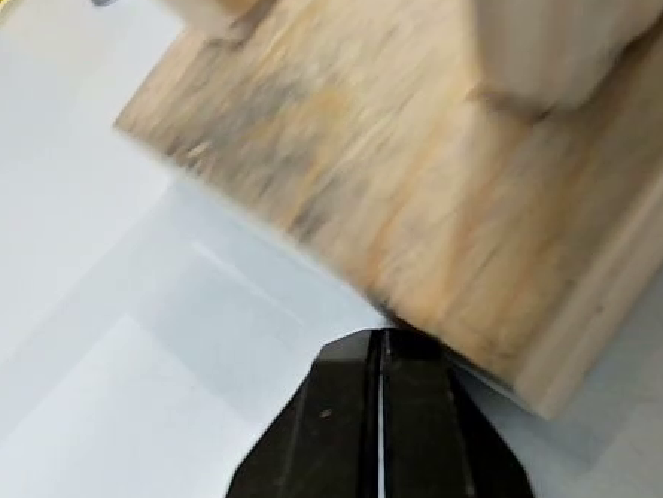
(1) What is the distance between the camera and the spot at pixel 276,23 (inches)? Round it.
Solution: 5 in
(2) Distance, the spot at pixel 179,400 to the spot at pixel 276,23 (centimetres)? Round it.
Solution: 11 cm
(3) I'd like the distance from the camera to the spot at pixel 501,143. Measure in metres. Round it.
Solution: 0.08 m
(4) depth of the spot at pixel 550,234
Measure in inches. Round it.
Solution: 3 in
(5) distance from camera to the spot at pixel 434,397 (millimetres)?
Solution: 63 mm
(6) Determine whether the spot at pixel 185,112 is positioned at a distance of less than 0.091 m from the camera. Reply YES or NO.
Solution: NO
